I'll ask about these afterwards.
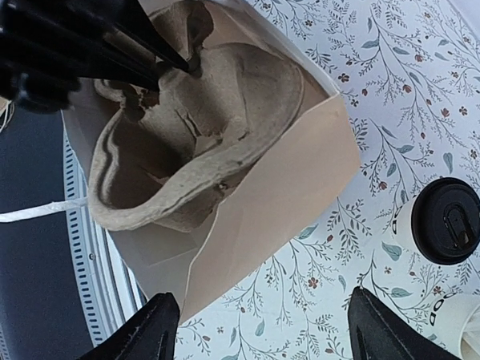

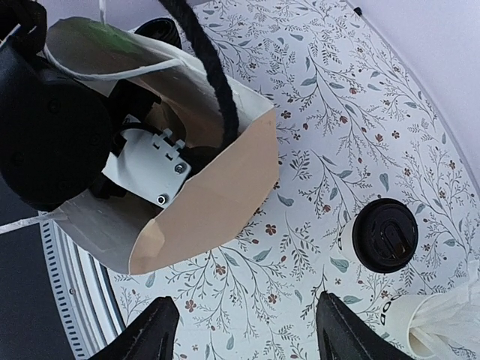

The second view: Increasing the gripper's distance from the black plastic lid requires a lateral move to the left.
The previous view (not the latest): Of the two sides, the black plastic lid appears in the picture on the right.
